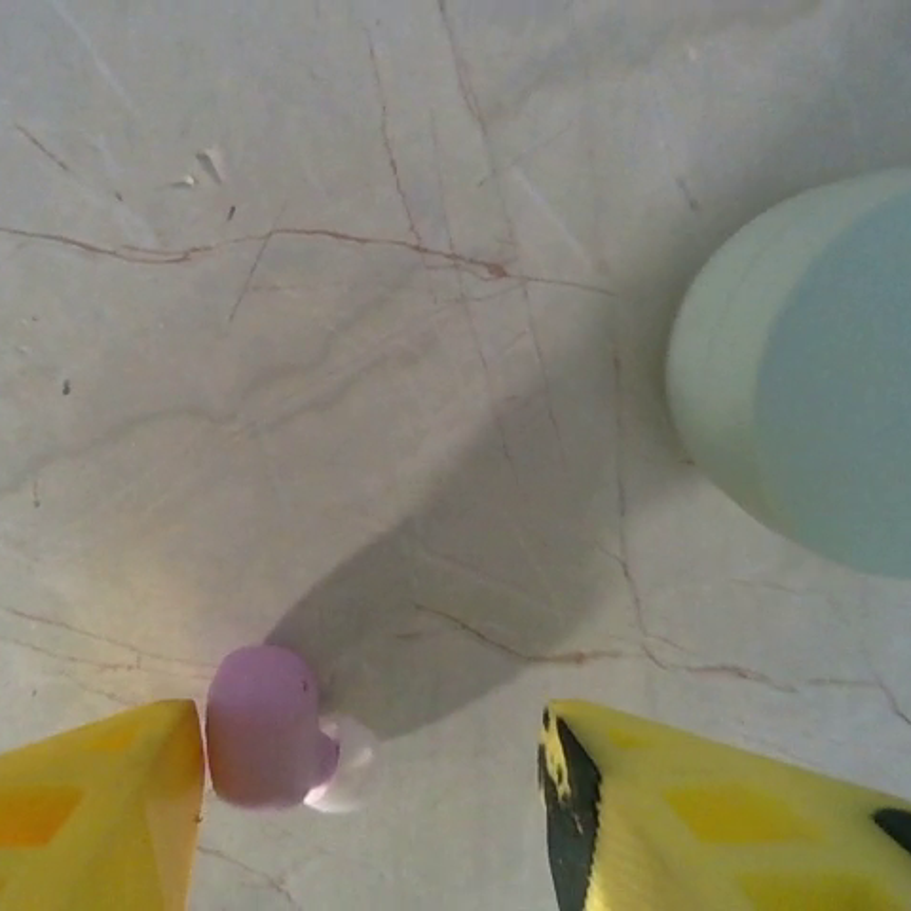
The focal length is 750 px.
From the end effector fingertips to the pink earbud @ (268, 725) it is 1.3 centimeters.
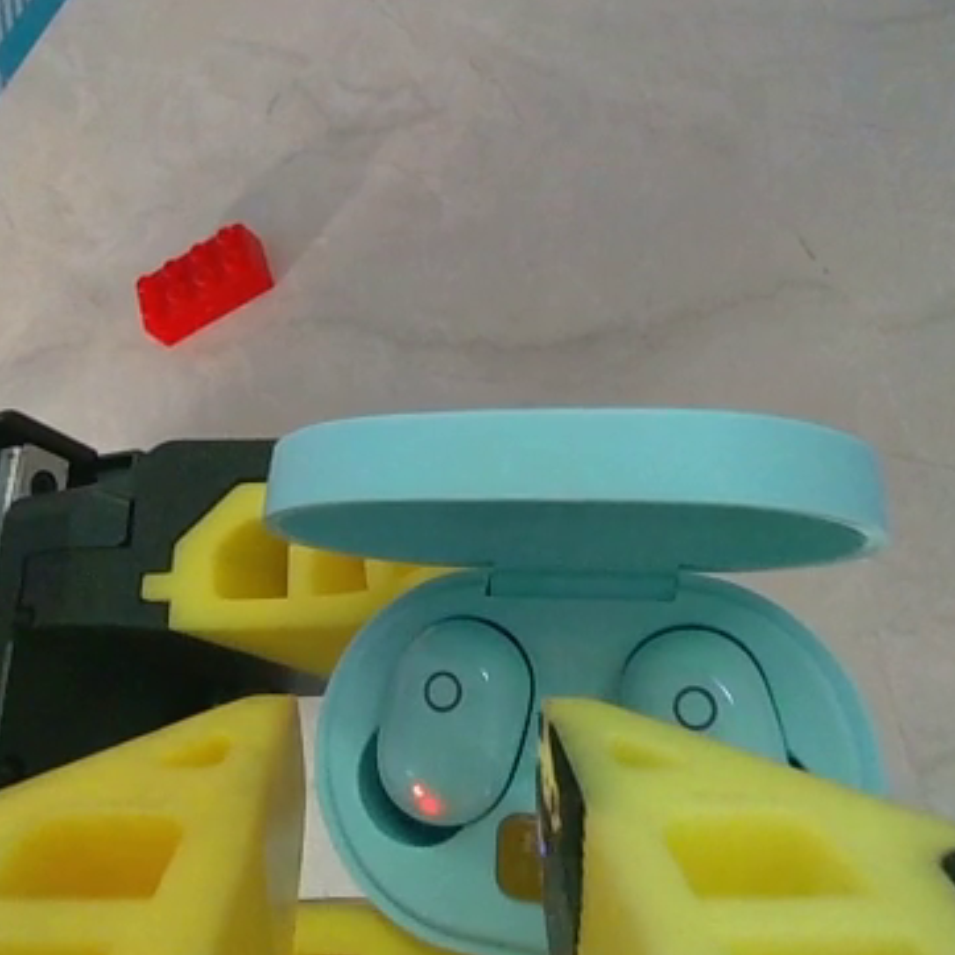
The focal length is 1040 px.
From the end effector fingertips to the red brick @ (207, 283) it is 41.6 centimeters.
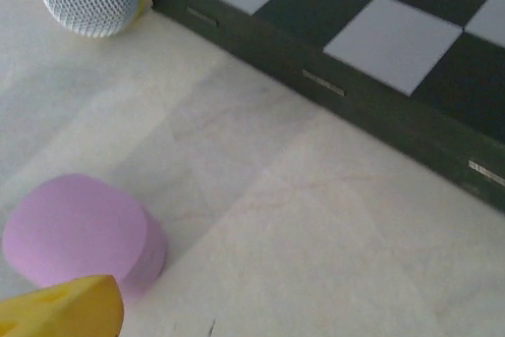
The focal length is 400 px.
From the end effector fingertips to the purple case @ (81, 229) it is 10.0 centimeters.
